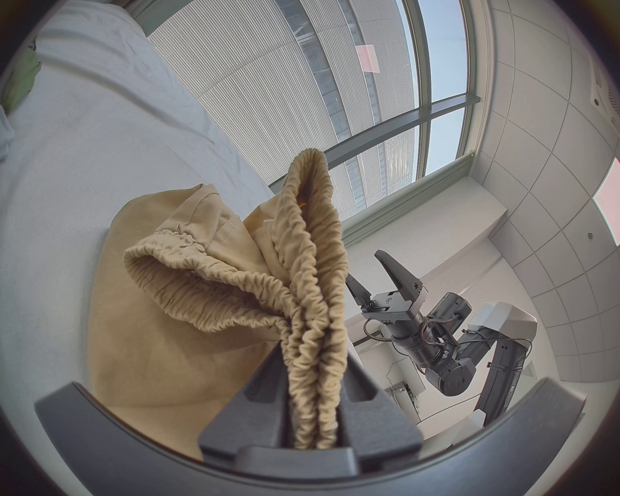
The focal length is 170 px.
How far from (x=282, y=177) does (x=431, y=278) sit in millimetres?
2236

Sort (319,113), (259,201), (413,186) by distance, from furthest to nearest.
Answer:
(413,186) > (319,113) > (259,201)

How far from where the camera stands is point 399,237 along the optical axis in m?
1.95

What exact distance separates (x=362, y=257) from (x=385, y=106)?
1.57 metres

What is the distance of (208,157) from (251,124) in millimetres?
710

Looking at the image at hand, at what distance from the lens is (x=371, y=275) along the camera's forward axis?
1.91m

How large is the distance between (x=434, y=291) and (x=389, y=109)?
2.34 metres

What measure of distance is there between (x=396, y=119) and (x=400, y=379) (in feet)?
10.01

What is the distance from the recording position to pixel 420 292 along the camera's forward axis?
19.8cm

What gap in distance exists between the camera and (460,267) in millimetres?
2070

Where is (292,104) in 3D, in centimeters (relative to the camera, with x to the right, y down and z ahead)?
(-11.0, -93.7, 92.5)

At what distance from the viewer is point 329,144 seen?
1.27 meters

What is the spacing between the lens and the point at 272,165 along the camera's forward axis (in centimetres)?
122.4

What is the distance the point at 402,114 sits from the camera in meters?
1.22

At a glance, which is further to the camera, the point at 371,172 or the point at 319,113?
the point at 371,172

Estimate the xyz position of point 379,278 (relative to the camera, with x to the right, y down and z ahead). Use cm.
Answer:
(78.7, 34.0, 187.1)

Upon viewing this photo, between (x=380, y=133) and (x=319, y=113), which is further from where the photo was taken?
(x=380, y=133)

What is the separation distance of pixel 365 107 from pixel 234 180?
1.24 m

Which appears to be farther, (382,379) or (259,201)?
(382,379)

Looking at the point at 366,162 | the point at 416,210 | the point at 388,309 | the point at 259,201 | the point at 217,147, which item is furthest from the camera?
the point at 416,210

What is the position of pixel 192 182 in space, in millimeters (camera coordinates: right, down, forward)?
(-248, -139, 305)

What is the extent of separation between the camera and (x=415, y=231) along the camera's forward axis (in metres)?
1.92

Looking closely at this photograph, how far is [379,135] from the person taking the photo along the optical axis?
3.944ft
